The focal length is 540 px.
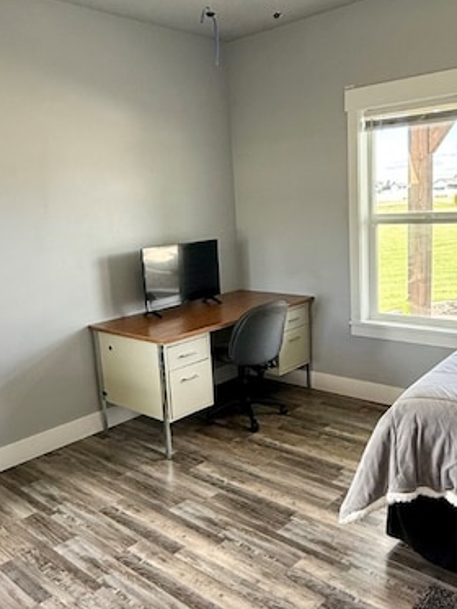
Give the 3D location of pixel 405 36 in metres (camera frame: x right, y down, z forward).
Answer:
(1.09, -1.64, 3.32)

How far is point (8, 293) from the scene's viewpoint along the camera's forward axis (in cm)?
314

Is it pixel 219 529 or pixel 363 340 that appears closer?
pixel 219 529

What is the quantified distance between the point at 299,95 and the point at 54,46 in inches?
65.8

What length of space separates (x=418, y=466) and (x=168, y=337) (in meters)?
1.57

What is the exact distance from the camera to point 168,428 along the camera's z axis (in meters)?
3.21

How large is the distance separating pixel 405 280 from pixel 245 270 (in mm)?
1371

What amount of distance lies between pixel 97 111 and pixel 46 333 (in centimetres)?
144

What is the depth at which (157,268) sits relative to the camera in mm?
3696

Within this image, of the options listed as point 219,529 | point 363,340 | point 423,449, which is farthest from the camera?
point 363,340

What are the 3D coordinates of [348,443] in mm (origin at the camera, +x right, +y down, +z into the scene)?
(732, 846, 3269)

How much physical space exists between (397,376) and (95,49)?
2914 millimetres

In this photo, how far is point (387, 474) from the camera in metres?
2.12

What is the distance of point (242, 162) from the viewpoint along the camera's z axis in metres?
4.35

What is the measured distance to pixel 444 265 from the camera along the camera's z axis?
3.49 m

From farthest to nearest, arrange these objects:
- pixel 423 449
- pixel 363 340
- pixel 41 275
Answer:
pixel 363 340 → pixel 41 275 → pixel 423 449

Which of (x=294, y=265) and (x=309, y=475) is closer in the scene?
(x=309, y=475)

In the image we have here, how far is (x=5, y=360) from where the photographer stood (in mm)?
3153

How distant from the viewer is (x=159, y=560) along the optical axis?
2.30 meters

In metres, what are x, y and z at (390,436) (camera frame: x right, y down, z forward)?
(0.64, 0.52, 2.12)

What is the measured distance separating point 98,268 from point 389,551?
93.7 inches

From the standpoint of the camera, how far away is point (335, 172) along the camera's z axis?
3789 millimetres

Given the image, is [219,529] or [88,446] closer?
[219,529]
